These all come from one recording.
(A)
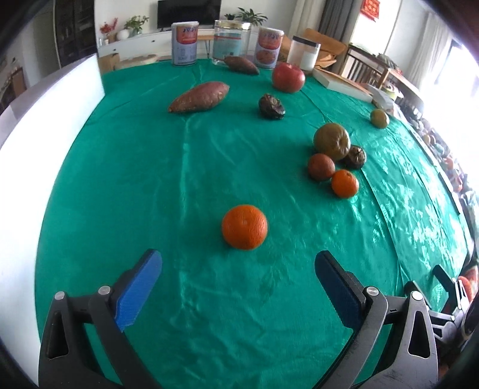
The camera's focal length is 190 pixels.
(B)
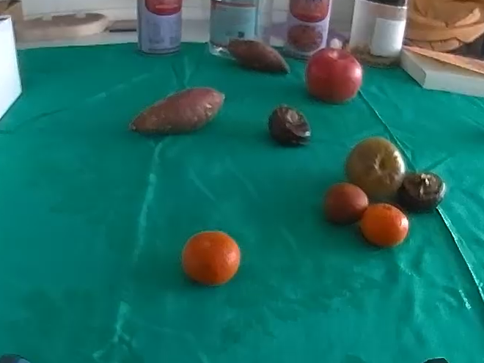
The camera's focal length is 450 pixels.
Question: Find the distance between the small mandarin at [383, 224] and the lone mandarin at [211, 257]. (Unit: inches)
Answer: ~5.0in

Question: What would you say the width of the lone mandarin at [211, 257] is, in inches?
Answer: ~1.4in

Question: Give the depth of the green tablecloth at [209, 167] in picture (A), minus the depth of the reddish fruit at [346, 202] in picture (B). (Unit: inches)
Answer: -5.2in

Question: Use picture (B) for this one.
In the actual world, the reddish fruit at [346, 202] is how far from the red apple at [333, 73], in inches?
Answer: ~9.0in

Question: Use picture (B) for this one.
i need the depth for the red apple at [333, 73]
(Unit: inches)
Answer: ~19.0in

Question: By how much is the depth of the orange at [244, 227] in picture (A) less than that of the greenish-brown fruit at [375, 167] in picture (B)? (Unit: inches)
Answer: 8.1in

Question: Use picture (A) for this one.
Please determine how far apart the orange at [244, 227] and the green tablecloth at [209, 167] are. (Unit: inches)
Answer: ~3.3in

